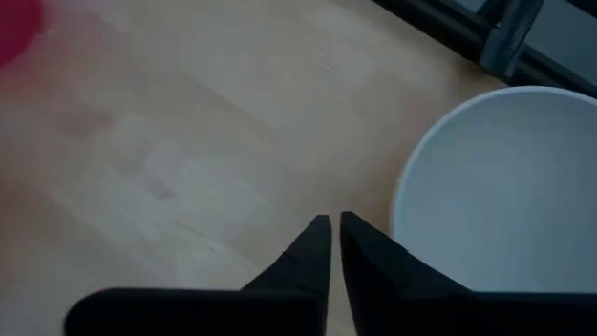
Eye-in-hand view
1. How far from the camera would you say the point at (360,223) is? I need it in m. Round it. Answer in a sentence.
The z-distance from the camera to the point at (360,223) is 0.09 meters.
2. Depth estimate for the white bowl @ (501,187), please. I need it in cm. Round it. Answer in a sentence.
Measured from the camera, the white bowl @ (501,187) is 21 centimeters away.
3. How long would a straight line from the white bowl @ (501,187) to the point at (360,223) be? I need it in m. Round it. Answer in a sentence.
Measured in 3D, the distance from the white bowl @ (501,187) to the point at (360,223) is 0.17 meters.
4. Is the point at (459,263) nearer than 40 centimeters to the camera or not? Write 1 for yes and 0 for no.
1
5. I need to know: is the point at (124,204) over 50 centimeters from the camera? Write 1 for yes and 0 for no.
0
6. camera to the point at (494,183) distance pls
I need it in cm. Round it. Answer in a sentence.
Looking through the camera, the point at (494,183) is about 21 centimeters away.
